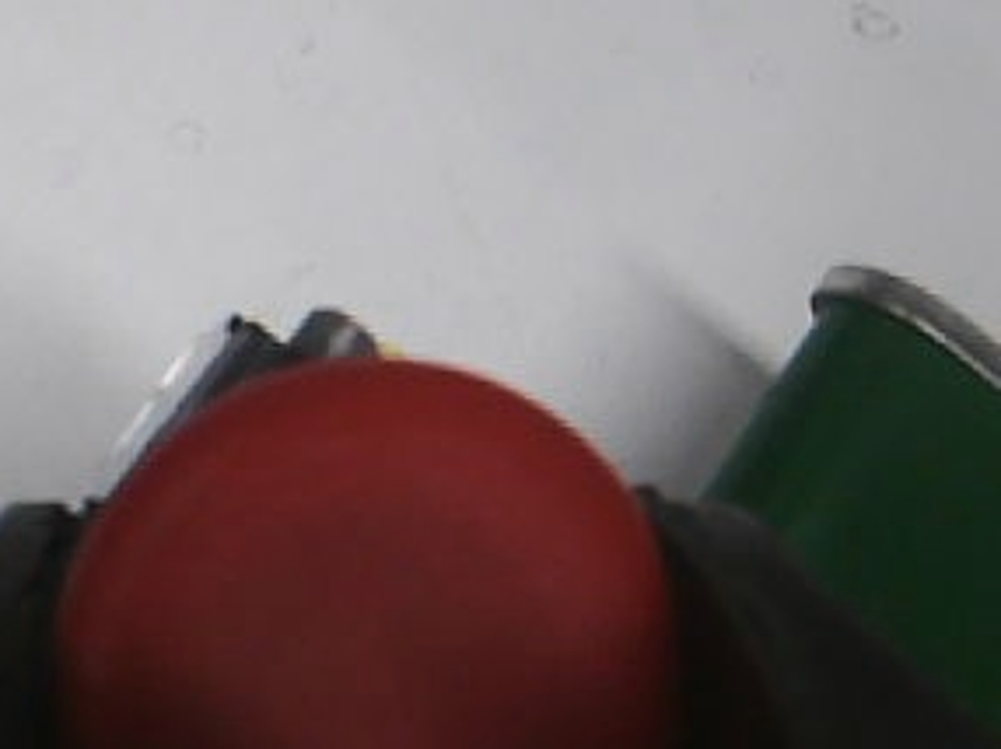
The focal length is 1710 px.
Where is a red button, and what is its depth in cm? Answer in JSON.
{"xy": [369, 649], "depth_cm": 10.2}
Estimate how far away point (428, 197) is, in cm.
29.0
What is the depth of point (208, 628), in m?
0.102
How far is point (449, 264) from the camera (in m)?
0.289
